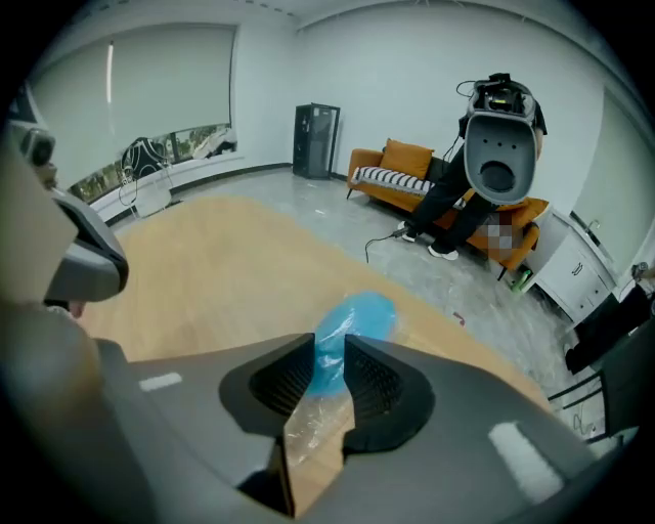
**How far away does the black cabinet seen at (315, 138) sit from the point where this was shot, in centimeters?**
About 176.1 cm from the camera.

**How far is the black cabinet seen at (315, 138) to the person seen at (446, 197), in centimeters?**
Straight line: 182.3 cm.

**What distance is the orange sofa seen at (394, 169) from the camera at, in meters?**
Approximately 1.405 m.

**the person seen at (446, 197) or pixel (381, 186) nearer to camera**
The closer one is the person seen at (446, 197).

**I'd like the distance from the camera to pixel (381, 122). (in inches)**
The camera is 55.3 in from pixel (381, 122).

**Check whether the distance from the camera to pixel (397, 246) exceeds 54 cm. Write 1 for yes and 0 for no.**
1

